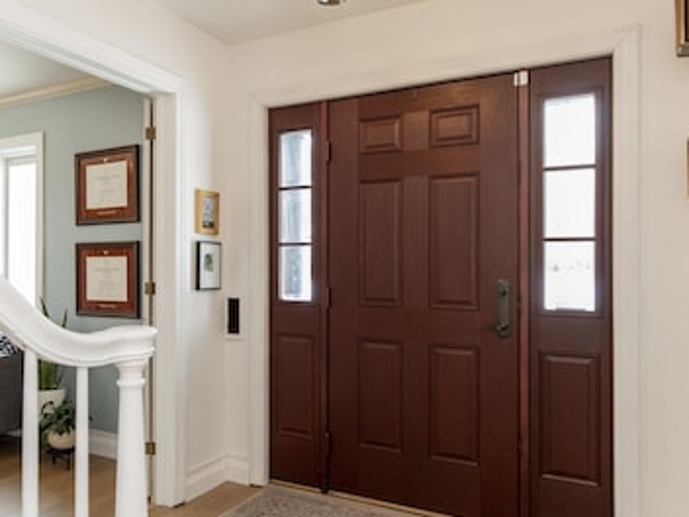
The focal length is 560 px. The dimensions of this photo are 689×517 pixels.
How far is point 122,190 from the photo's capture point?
143 inches

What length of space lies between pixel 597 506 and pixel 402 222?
61.5 inches

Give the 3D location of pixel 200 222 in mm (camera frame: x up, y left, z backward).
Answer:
(202, 820, -3097)

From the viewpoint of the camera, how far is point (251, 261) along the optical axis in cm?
326

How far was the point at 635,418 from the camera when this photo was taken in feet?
8.16

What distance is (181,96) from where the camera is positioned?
296 centimetres

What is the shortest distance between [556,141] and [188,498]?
2.60 metres

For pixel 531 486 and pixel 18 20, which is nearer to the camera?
pixel 18 20

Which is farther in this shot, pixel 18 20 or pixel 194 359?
pixel 194 359

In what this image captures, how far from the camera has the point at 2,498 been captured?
2909 mm

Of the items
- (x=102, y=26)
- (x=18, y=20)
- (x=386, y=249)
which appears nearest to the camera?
(x=18, y=20)

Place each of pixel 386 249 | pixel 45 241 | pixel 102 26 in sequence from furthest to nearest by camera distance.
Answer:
pixel 45 241 > pixel 386 249 > pixel 102 26

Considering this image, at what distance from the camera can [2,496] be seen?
293cm

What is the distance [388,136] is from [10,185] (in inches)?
124

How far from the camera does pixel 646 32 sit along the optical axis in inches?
98.2

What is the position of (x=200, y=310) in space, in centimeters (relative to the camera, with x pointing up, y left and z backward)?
(-29, 82, -312)

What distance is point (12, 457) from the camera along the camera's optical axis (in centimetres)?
360

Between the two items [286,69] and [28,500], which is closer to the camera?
[28,500]

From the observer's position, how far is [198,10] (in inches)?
114

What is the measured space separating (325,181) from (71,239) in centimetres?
201

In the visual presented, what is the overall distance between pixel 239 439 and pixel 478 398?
1.41 metres

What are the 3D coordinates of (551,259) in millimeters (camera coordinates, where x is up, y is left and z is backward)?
(-6, -934, -2697)

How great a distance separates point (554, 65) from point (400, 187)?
891mm
